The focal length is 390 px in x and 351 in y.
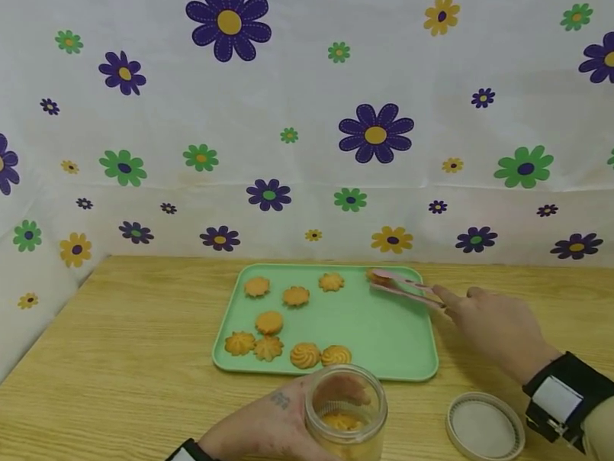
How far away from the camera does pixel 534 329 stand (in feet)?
1.42

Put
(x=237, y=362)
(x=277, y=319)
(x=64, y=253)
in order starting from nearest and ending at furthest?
(x=237, y=362) < (x=277, y=319) < (x=64, y=253)

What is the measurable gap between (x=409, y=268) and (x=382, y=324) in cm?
14.3

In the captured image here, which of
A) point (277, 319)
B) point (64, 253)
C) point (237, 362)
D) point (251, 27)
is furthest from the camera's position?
point (64, 253)

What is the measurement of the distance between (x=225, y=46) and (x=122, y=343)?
1.573 feet

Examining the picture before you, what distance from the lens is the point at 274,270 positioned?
67.0 cm

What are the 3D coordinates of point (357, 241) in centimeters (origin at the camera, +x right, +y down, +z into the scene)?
(8.7, 2.1, 66.6)

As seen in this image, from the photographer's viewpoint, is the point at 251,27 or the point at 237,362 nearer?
the point at 251,27

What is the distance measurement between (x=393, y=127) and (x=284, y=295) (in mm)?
323

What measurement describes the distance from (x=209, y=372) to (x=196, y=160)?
333mm

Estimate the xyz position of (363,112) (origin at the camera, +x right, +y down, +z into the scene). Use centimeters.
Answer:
(7.4, -17.0, 50.3)

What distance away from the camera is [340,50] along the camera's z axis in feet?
1.49

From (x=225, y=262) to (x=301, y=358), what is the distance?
0.28 metres

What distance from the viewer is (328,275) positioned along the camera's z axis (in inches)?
25.94

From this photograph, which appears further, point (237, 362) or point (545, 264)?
point (545, 264)

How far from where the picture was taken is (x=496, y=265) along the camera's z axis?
661mm

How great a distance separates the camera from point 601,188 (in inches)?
21.10

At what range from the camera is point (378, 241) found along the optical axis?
661 mm

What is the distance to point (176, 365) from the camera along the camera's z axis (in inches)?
21.34

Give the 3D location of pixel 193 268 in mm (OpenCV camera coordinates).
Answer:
(-209, 78, 723)

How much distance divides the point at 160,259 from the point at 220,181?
24.3cm

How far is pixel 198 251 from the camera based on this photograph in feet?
2.38

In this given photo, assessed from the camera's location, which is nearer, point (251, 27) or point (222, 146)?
point (251, 27)
